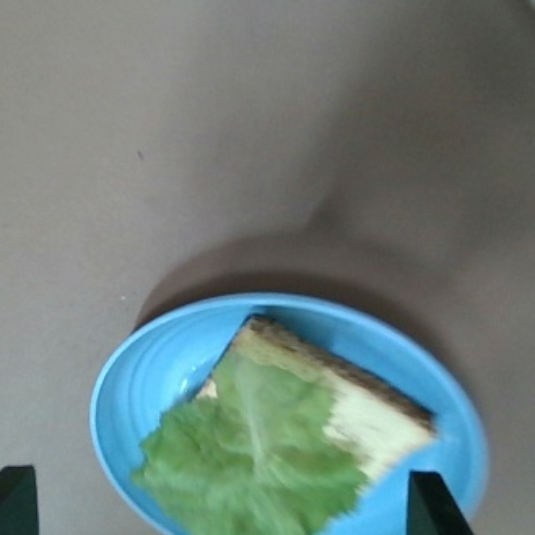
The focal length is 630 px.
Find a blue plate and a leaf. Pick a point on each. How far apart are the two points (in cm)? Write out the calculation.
Blue plate: at (155, 373), depth ≈ 31.0 cm
Leaf: at (244, 467), depth ≈ 31.0 cm
Offset across the image ≈ 6.4 cm
Depth offset = 31.0 - 31.0 = 0.0 cm
Distance = sqrt(offset across the image^2 + depth offset^2) = sqrt(6.4^2 + 0.0^2) = 6.4 cm
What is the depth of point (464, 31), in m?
0.222
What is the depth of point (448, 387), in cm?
28.0
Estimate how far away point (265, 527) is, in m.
0.330
